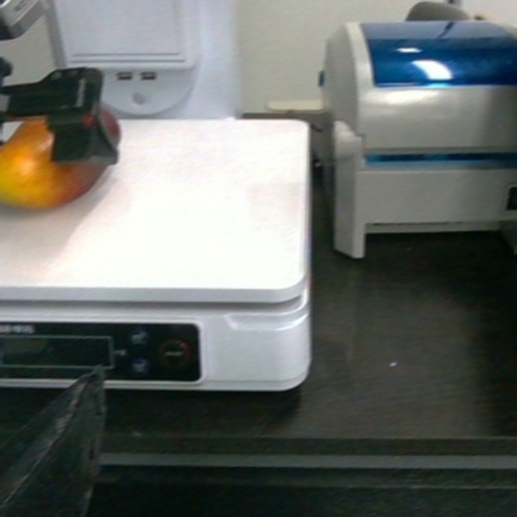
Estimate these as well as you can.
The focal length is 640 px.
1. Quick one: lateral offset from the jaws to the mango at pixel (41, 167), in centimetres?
left: 18.1 centimetres
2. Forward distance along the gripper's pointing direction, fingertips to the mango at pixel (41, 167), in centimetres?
approx. 30.4 centimetres
